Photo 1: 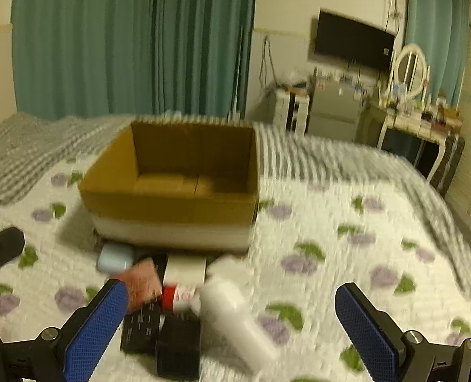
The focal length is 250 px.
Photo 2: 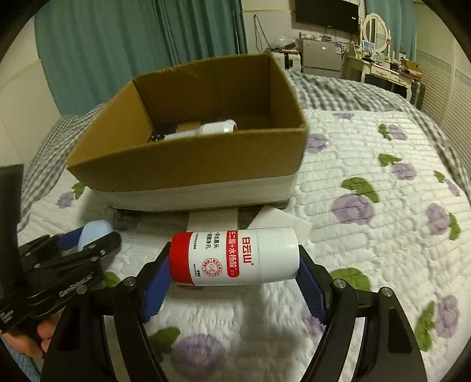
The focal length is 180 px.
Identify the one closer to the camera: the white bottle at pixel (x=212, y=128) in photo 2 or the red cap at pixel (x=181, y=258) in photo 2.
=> red cap
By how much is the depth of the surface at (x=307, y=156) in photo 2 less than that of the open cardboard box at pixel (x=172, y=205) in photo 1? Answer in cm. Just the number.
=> 5.0
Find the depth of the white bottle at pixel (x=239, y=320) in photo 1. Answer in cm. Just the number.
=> 20.0
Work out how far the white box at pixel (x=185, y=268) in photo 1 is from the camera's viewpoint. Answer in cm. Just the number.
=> 30.1
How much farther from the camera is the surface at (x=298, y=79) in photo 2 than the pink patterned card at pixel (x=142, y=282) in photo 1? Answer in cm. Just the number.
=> 9.7
